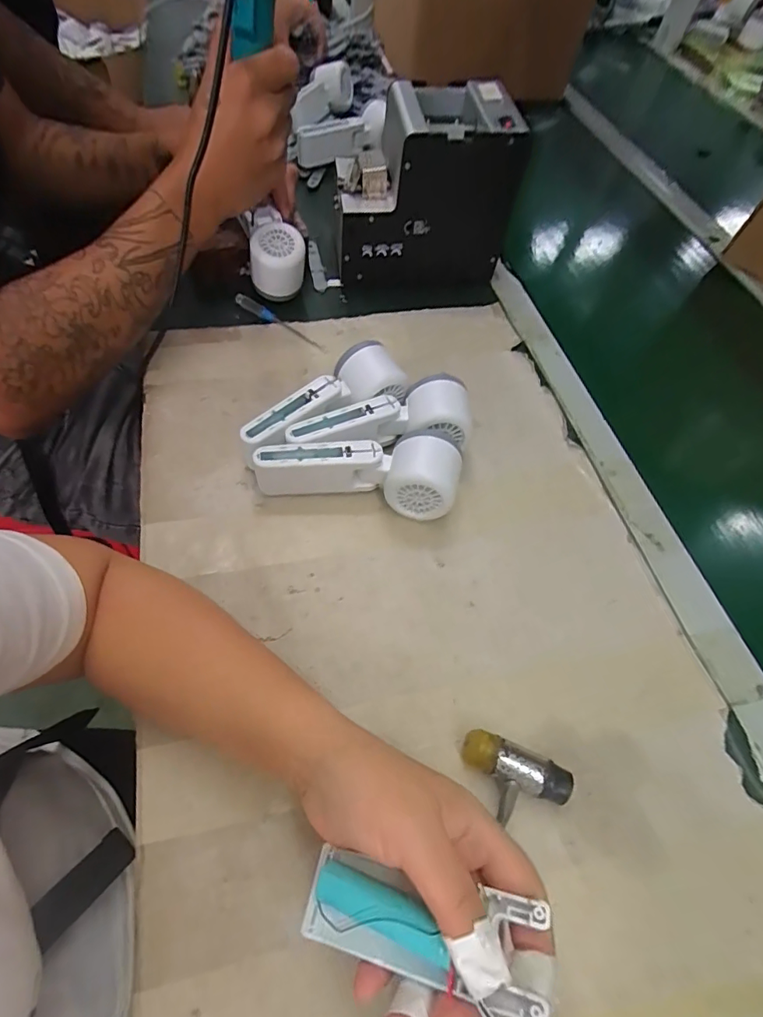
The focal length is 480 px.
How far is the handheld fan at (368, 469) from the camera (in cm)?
39.3
